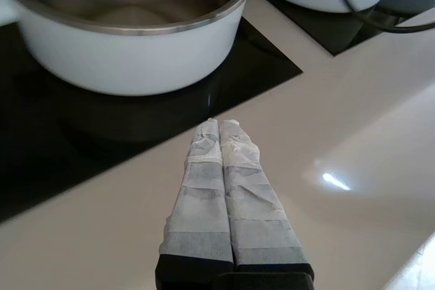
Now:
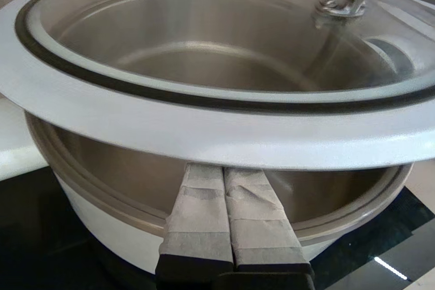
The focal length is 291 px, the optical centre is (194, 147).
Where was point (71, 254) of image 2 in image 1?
[43, 91]
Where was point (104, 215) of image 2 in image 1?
[57, 29]
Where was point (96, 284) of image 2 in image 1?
[62, 105]
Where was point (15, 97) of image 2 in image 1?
out of view
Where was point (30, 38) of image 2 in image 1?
out of view
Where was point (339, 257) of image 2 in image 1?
[223, 84]
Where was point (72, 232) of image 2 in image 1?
[41, 80]
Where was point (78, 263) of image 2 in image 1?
[49, 96]
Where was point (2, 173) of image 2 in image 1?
out of view
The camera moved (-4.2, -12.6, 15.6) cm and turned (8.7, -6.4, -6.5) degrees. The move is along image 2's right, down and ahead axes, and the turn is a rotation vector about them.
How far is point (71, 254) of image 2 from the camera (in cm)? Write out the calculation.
In image 1: (43, 91)
Lens distortion: small
Without the rotation = (43, 91) rotated by (-8.7, 6.4, 6.5) degrees = (89, 124)
Shift in y = 124 − 254 = -130 px
Pixels from centre = 124 − 147 = -23 px
Depth = (focal length × move down − pixels from centre × move ahead) ÷ shift = (291 × (-12.6) − (-23) × 15.6) ÷ (-130) = (-3666.6 − (-358.8)) ÷ (-130) = -3307.8 ÷ (-130) = 25.4 cm
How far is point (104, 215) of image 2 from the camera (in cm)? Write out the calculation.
In image 1: (57, 29)
Lens distortion: small
Without the rotation = (57, 29) rotated by (-8.7, 6.4, 6.5) degrees = (111, 70)
Shift in y = 70 − 215 = -145 px
Pixels from centre = 70 − 147 = -77 px
Depth = (focal length × move down − pixels from centre × move ahead) ÷ shift = (291 × (-12.6) − (-77) × 15.6) ÷ (-145) = (-3666.6 − (-1201.2)) ÷ (-145) = -2465.4 ÷ (-145) = 17.0 cm
